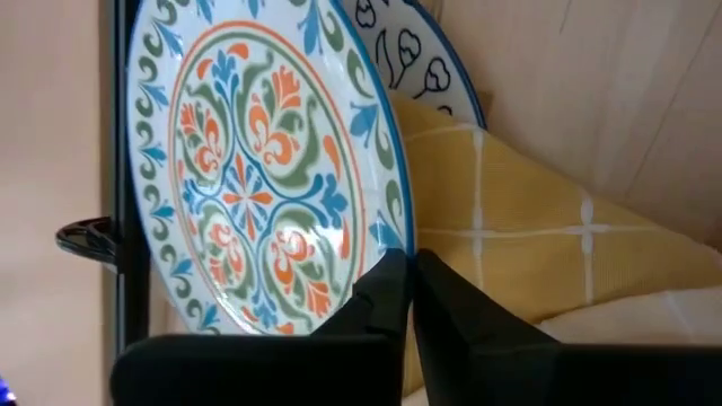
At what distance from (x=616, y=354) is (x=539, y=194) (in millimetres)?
89

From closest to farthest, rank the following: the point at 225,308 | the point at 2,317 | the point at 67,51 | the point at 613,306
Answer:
the point at 613,306 → the point at 225,308 → the point at 67,51 → the point at 2,317

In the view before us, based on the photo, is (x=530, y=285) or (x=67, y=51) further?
(x=67, y=51)

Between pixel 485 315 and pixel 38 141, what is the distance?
51.9 cm

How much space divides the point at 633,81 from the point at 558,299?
0.070 m

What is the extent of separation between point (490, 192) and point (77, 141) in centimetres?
39.4

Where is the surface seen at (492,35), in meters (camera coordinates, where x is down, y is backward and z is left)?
(-0.061, -0.129, -0.046)

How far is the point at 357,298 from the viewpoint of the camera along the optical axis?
0.074m

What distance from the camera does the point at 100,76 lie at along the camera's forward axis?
1.008 ft

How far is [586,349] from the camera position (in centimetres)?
3.5

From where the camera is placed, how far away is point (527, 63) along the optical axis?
0.407ft

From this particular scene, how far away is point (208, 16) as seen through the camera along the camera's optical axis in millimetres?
159

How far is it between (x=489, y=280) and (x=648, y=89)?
0.244 feet

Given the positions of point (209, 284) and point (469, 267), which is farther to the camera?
point (209, 284)

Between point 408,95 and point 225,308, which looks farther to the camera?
point 225,308

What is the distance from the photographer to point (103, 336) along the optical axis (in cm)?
37.9

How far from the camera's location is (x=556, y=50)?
11.9 centimetres

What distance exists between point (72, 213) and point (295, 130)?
1.176 feet

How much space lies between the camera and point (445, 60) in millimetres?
130

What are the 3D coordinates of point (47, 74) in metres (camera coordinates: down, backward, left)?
(-0.133, -0.365, 0.319)

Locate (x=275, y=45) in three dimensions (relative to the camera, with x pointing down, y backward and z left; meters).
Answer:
(-0.062, -0.141, 0.034)

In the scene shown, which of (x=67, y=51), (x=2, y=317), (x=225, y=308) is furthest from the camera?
(x=2, y=317)

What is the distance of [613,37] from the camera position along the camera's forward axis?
4.34 inches
